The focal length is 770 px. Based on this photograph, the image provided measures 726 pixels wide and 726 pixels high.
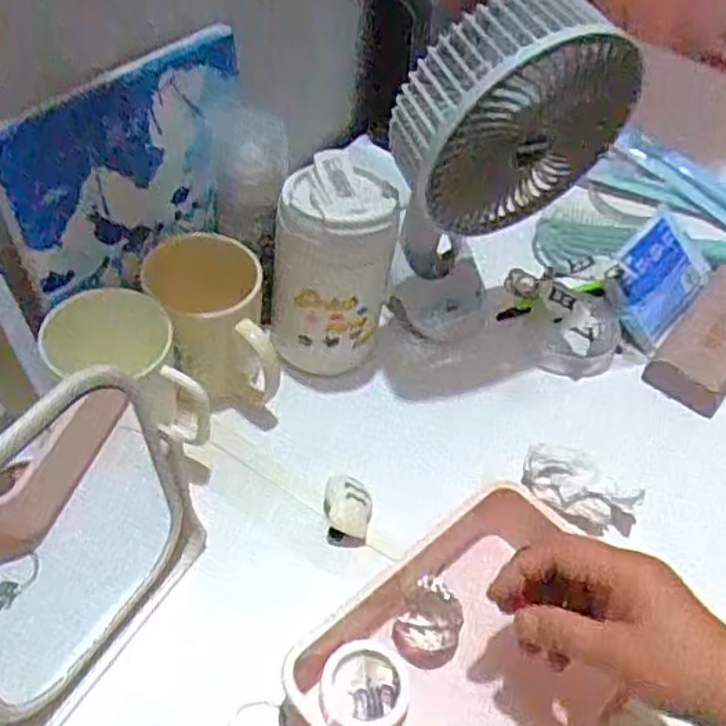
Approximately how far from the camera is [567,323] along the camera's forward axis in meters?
0.658

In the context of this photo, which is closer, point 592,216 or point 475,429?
point 475,429

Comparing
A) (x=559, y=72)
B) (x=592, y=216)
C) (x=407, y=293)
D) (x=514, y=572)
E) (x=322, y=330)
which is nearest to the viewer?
(x=514, y=572)

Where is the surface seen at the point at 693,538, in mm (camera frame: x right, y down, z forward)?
(256, 136, 597)

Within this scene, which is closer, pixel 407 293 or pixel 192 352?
pixel 192 352

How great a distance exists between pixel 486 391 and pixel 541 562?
9.37 inches

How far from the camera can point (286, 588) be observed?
514 mm

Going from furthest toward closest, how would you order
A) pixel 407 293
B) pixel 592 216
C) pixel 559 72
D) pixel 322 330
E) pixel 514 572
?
pixel 592 216 → pixel 407 293 → pixel 322 330 → pixel 559 72 → pixel 514 572

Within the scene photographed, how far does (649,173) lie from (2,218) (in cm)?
67.4

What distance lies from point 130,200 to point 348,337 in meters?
0.189

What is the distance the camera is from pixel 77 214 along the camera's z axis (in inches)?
20.83

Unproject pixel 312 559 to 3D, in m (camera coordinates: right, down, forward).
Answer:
(-0.034, 0.134, 0.527)

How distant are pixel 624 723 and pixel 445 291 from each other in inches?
13.79

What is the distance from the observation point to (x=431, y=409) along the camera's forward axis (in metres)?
0.623

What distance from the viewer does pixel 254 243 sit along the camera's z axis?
0.586 m

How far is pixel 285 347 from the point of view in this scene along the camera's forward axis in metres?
0.626

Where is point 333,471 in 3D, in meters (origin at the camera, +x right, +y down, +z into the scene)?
(-0.022, 0.079, 0.565)

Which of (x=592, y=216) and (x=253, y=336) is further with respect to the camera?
(x=592, y=216)

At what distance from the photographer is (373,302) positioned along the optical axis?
1.867ft

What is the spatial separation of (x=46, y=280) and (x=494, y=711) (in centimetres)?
39.9

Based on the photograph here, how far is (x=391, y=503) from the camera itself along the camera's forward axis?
0.556 meters

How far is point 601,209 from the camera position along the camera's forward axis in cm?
84.3

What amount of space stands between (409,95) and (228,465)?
0.286 meters
